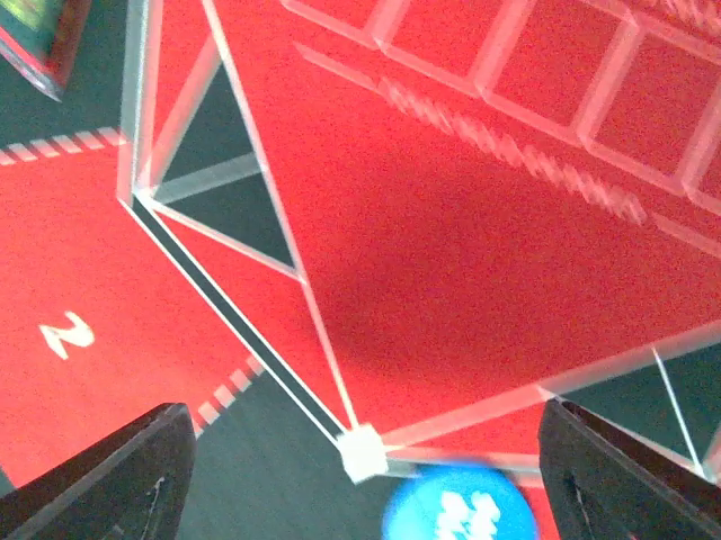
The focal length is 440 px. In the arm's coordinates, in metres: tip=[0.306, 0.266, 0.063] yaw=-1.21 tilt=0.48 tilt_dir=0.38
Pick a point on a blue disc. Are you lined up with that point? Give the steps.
Blue disc: at (459, 501)
Spot straight below the gripper: (366, 382)
Error right in the image ≈ 0.029 m
Error up in the image ≈ -0.036 m
Image right, in the arm's axes = (cos(yaw), sin(yaw)) = (cos(-1.21), sin(-1.21)) = (0.353, -0.936)
Image up, in the arm's axes = (-sin(yaw), cos(yaw)) = (0.936, 0.353)
Move = error right × image right + error up × image up = 0.029 × (0.353, -0.936) + (-0.036) × (0.936, 0.353) = (-0.023, -0.040) m
Target = tip + move = (0.306, 0.266) + (-0.023, -0.040) = (0.283, 0.226) m
Length of the move = √((-0.023)² + (-0.040)²) = 0.046 m
Lined up (within 0.02 m)? 0.046 ≥ 0.02, so no
